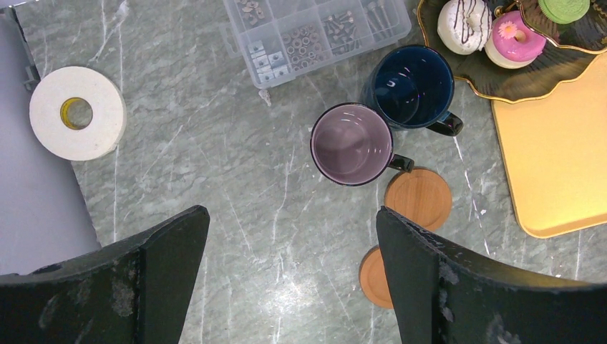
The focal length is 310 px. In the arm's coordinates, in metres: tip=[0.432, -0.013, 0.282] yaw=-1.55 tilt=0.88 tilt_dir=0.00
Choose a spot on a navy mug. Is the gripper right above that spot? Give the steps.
Navy mug: pixel (407, 89)
Going straight down, the gripper lands at: (295, 185)
Error right in the picture: about 0.146 m
Error up in the picture: about 0.127 m
Picture right, in the arm's axes = (cos(yaw), sin(yaw)) = (cos(-1.55), sin(-1.55)) = (0.021, -1.000)
Picture up, in the arm's axes = (-sin(yaw), cos(yaw)) = (1.000, 0.021)
Move = error right * picture right + error up * picture up = 0.146 * (0.021, -1.000) + 0.127 * (1.000, 0.021) = (0.130, -0.143) m
Goal = tip + move = (0.432, -0.013) + (0.130, -0.143) = (0.562, -0.156) m
Distance to move = sqrt(0.130^2 + (-0.143)^2) = 0.193 m
Lined up (within 0.02 m)? 0.193 >= 0.02, so no
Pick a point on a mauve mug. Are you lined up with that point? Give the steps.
Mauve mug: pixel (351, 140)
Going straight down, the gripper lands at: (295, 185)
Error right in the picture: about 0.073 m
Error up in the picture: about 0.061 m
Picture right, in the arm's axes = (cos(yaw), sin(yaw)) = (cos(-1.55), sin(-1.55)) = (0.021, -1.000)
Picture up, in the arm's axes = (-sin(yaw), cos(yaw)) = (1.000, 0.021)
Move = error right * picture right + error up * picture up = 0.073 * (0.021, -1.000) + 0.061 * (1.000, 0.021) = (0.063, -0.072) m
Goal = tip + move = (0.432, -0.013) + (0.063, -0.072) = (0.495, -0.085) m
Distance to move = sqrt(0.063^2 + (-0.072)^2) = 0.096 m
Lined up (within 0.02 m)? 0.096 >= 0.02, so no
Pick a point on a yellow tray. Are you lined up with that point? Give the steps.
Yellow tray: pixel (552, 127)
Going straight down, the gripper lands at: (295, 185)
Error right in the picture: about 0.349 m
Error up in the picture: about 0.081 m
Picture right, in the arm's axes = (cos(yaw), sin(yaw)) = (cos(-1.55), sin(-1.55)) = (0.021, -1.000)
Picture up, in the arm's axes = (-sin(yaw), cos(yaw)) = (1.000, 0.021)
Move = error right * picture right + error up * picture up = 0.349 * (0.021, -1.000) + 0.081 * (1.000, 0.021) = (0.088, -0.347) m
Goal = tip + move = (0.432, -0.013) + (0.088, -0.347) = (0.520, -0.360) m
Distance to move = sqrt(0.088^2 + (-0.347)^2) = 0.358 m
Lined up (within 0.02 m)? 0.358 >= 0.02, so no
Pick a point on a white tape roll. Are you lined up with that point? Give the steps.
White tape roll: pixel (74, 84)
Going straight down, the gripper lands at: (295, 185)
Error right in the picture: about -0.286 m
Error up in the picture: about 0.130 m
Picture right, in the arm's axes = (cos(yaw), sin(yaw)) = (cos(-1.55), sin(-1.55)) = (0.021, -1.000)
Picture up, in the arm's axes = (-sin(yaw), cos(yaw)) = (1.000, 0.021)
Move = error right * picture right + error up * picture up = -0.286 * (0.021, -1.000) + 0.130 * (1.000, 0.021) = (0.124, 0.289) m
Goal = tip + move = (0.432, -0.013) + (0.124, 0.289) = (0.556, 0.276) m
Distance to move = sqrt(0.124^2 + 0.289^2) = 0.314 m
Lined up (within 0.02 m)? 0.314 >= 0.02, so no
